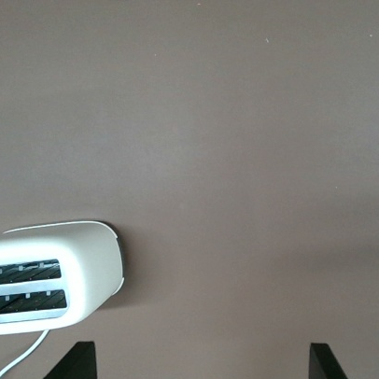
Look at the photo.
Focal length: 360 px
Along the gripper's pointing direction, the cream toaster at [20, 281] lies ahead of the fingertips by 32.6cm.
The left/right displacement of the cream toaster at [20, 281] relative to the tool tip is 27.0cm to the left.
